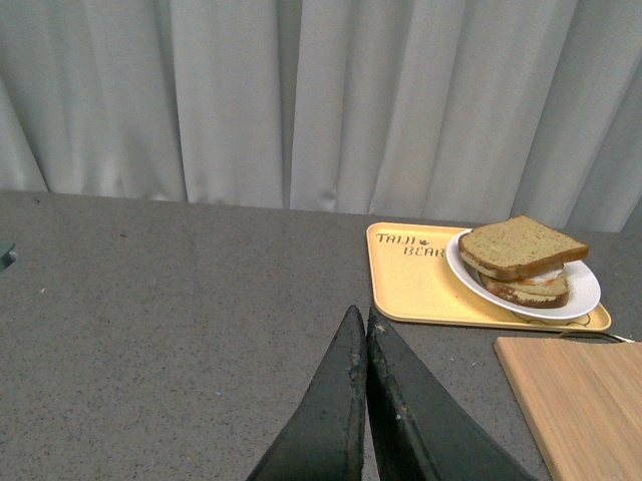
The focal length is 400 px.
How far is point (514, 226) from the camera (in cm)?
57.9
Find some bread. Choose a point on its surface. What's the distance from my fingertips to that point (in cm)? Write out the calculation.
Where the fingertips would meet: at (361, 319), depth ≈ 10.2 cm
Bread: at (518, 248), depth ≈ 53.5 cm
Forward = object depth − fingertip depth = 53.5 − 10.2 = 43.3 cm
Right of the fingertips ≈ 25.5 cm
Down from the fingertips ≈ -1.6 cm
Straight-line distance = √(forward² + right² + down²) = √(43.3² + 25.5² + (-1.6)²) = 50.3 cm
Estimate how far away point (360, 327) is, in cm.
8.9
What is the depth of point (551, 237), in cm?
54.8
